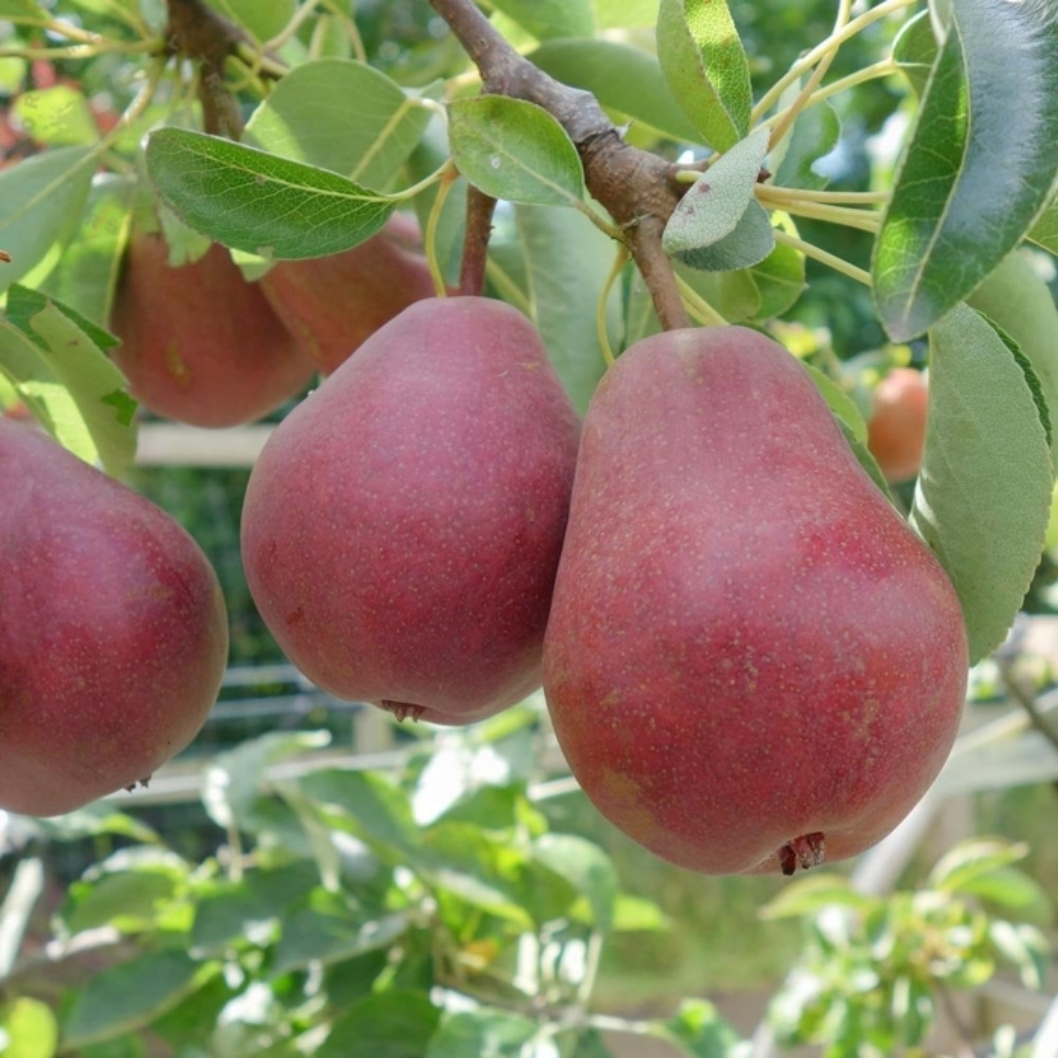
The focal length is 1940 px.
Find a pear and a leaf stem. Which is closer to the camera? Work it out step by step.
Pear: pixel (744, 617), depth ≈ 31.9 cm
Leaf stem: pixel (819, 210), depth ≈ 36.6 cm
Compare the depths: 31.9 < 36.6
Closer: pear
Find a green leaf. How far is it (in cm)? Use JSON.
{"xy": [981, 476], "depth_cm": 35.1}
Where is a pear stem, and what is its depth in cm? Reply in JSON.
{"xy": [476, 242], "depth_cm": 39.1}
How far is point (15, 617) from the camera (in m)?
0.364
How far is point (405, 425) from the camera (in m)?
0.353
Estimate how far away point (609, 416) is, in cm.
35.6
